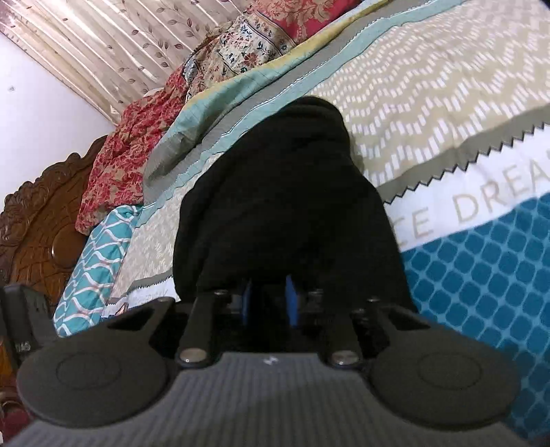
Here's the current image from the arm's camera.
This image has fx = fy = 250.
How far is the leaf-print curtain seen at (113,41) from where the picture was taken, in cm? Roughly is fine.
99 cm
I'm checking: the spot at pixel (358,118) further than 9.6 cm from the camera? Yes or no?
Yes
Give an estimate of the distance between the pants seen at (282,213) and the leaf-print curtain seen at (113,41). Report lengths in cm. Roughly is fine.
158 cm
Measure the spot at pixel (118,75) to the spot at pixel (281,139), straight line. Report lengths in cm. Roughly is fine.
155 cm
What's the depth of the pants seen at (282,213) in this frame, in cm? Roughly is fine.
14 cm
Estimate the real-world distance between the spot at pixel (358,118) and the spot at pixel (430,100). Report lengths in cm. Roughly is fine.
8 cm
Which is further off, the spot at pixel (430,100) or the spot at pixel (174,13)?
The spot at pixel (174,13)
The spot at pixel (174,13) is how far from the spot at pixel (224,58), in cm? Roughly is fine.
74 cm
